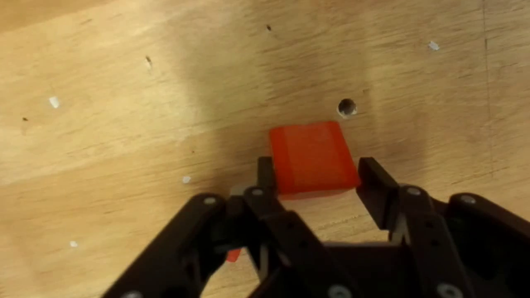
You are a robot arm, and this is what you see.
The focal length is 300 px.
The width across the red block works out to thirty-nine millimetres.
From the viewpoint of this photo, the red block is one hundred fifty-three millimetres away.
